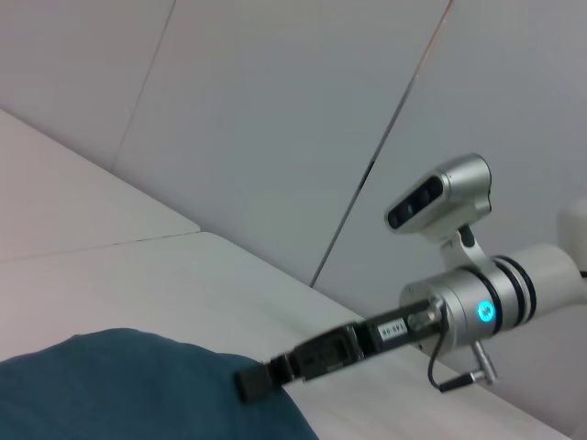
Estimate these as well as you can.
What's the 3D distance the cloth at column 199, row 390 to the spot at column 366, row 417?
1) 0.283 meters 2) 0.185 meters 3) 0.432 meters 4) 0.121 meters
2
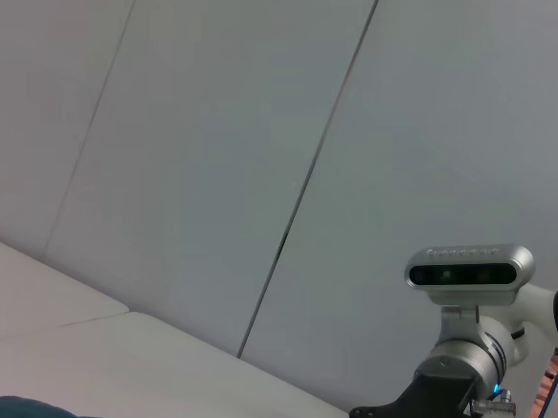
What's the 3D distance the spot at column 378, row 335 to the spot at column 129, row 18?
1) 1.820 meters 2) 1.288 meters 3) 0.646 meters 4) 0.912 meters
3
